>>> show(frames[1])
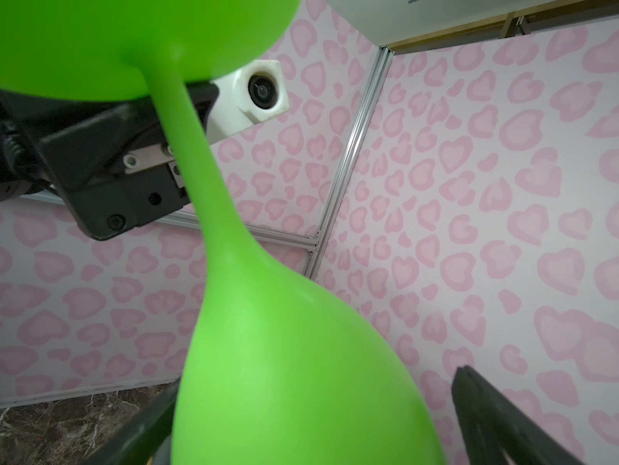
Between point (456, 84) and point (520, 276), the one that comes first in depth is point (520, 276).
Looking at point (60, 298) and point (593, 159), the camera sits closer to point (593, 159).
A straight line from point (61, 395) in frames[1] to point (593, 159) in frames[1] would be 105.6cm long.
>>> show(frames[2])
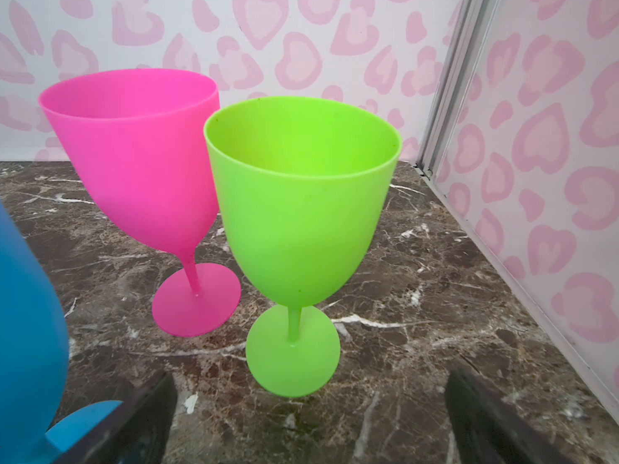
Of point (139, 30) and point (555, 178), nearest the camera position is point (555, 178).
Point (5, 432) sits 8.7cm from the camera.
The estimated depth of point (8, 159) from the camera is 41.6cm.
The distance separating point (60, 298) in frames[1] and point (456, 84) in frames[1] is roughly 94.8cm.
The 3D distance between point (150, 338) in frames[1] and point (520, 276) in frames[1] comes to 82.3cm.
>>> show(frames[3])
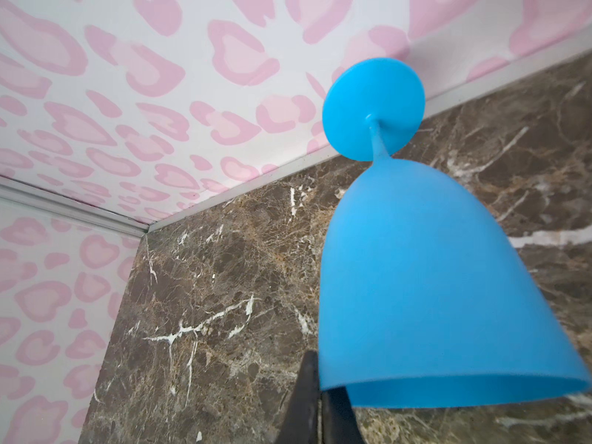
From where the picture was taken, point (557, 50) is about 17.6cm away.
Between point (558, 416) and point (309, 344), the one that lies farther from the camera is point (309, 344).
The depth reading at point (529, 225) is 15.0cm.
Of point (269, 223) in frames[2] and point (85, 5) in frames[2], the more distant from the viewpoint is point (85, 5) in frames[2].
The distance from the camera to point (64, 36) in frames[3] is 25.0cm.
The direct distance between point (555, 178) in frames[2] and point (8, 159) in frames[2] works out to 73.5cm.
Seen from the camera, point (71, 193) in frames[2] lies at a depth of 36.1cm.
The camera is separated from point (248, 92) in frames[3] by 27.6cm.
